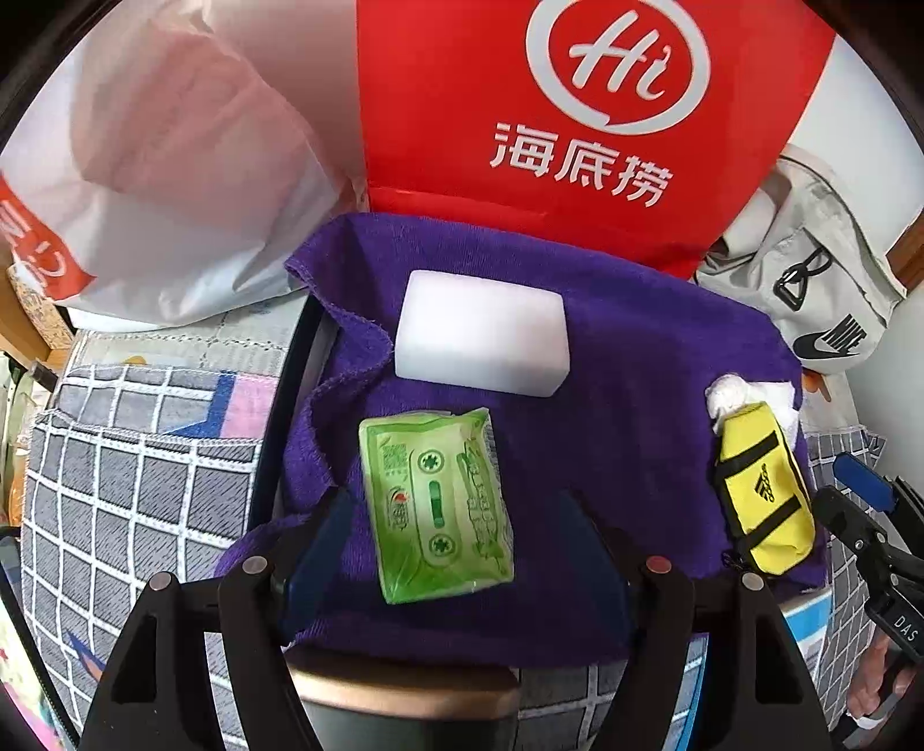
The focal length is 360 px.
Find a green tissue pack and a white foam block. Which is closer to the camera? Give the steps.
Green tissue pack: pixel (436, 503), depth ~ 12.6 cm
White foam block: pixel (483, 334), depth ~ 15.6 cm
Comparison: 12.6 < 15.6
Answer: green tissue pack
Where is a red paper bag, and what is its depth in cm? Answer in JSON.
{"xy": [578, 127], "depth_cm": 12.1}
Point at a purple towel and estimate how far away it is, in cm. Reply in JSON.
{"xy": [624, 416], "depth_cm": 18.3}
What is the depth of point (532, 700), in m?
0.123
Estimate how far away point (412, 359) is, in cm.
15.6
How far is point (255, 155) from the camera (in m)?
0.115
